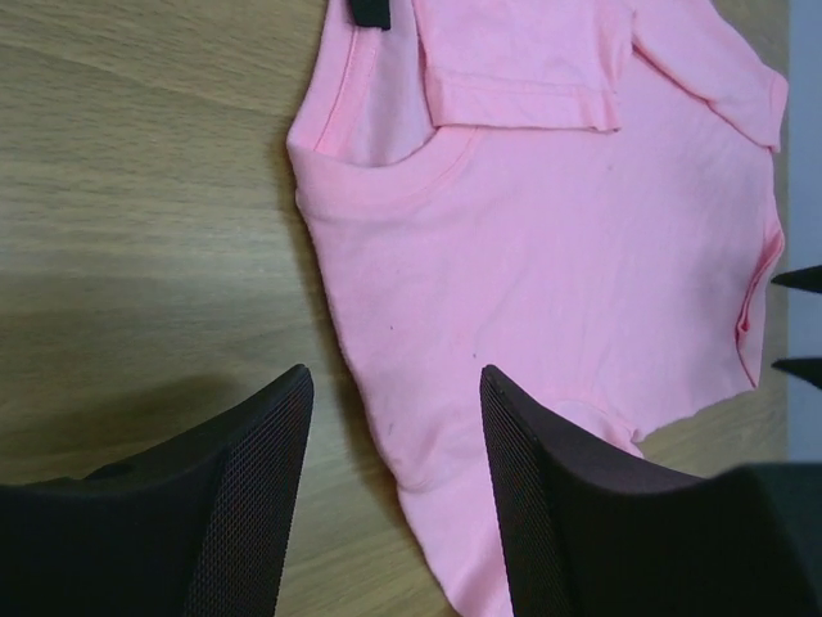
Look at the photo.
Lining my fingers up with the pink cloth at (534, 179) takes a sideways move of 0.072 meters to the right.
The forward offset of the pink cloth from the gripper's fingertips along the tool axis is 0.147 meters.
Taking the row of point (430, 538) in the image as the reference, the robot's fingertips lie above it.
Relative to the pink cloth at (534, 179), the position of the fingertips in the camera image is lower.
